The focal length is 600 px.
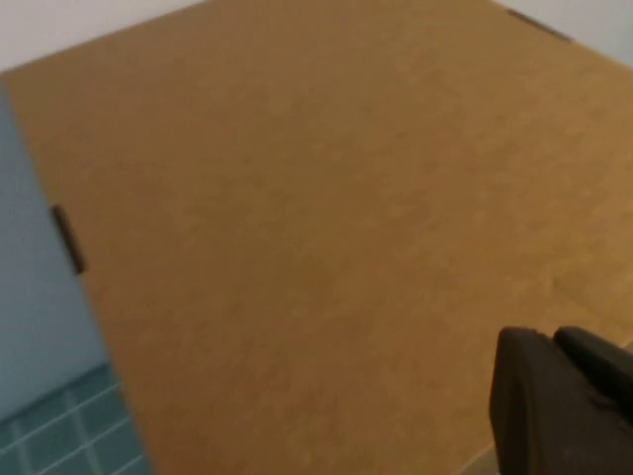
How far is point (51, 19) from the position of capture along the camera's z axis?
0.34 m

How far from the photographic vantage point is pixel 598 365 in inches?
3.89

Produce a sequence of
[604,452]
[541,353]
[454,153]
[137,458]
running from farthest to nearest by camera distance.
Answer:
[137,458] → [454,153] → [541,353] → [604,452]

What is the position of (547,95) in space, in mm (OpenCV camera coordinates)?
(108, -70, 287)

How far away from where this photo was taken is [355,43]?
1.087 feet

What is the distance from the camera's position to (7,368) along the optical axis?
1.501ft

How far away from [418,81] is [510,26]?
70 millimetres

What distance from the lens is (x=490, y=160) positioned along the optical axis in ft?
0.86

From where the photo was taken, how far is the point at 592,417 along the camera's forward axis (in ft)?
0.27

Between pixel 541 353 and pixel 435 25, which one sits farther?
pixel 435 25

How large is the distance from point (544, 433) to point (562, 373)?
0.02m

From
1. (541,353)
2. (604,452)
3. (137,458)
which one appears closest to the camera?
(604,452)

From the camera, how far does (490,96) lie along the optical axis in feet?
0.95

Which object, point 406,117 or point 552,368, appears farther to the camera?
point 406,117

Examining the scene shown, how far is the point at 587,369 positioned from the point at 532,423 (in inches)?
0.76

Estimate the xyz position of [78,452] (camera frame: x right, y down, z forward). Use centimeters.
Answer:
(-20.5, 17.9, 51.8)

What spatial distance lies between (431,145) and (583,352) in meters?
0.18

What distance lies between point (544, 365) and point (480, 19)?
0.926 ft

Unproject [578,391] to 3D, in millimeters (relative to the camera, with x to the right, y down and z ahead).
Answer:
(39, 22, 91)

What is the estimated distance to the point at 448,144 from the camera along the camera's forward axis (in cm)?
27.0

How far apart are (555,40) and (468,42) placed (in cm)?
4.4

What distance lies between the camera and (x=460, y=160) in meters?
0.26

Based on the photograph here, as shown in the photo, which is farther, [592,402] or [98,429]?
[98,429]
